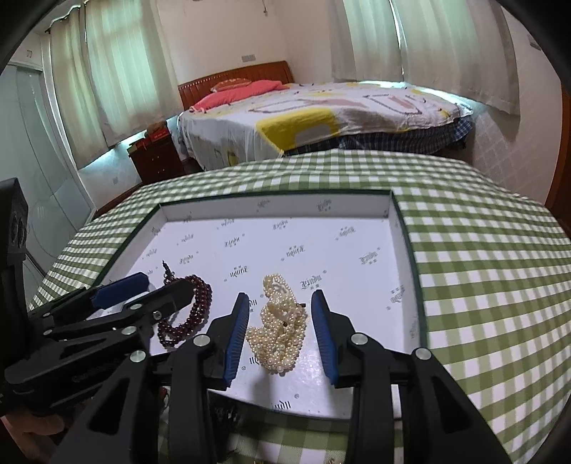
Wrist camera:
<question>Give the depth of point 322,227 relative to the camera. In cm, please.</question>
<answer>roughly 23.2 centimetres</answer>
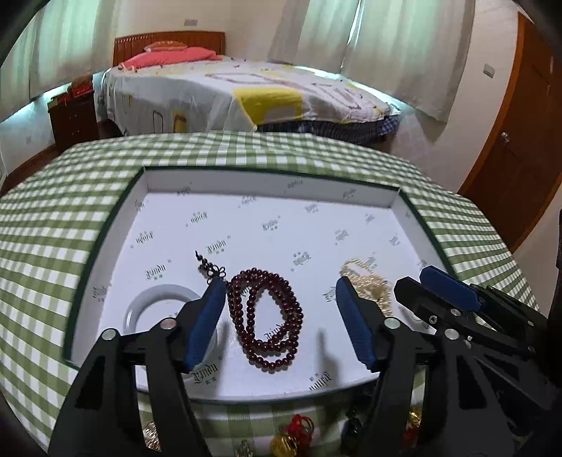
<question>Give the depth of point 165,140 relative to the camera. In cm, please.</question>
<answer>roughly 31.3 centimetres</answer>
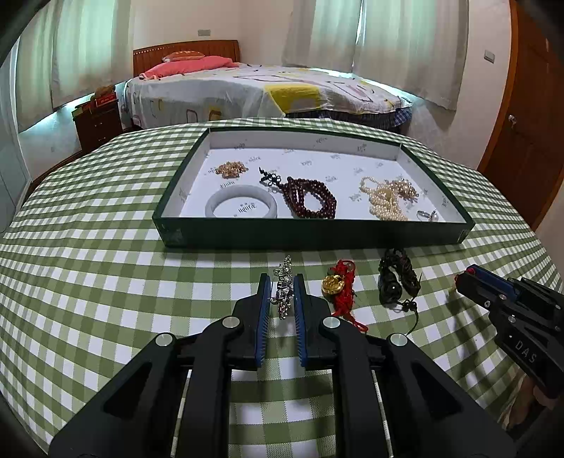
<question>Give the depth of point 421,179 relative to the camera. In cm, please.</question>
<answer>roughly 27.4 centimetres</answer>
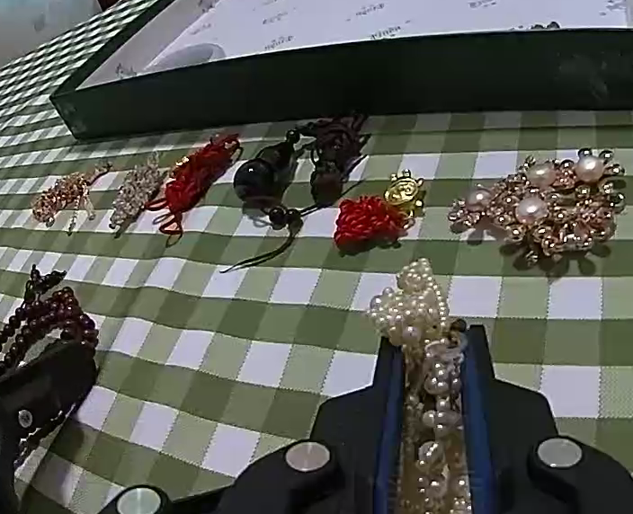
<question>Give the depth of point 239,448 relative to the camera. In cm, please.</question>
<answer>roughly 14.1 centimetres</answer>
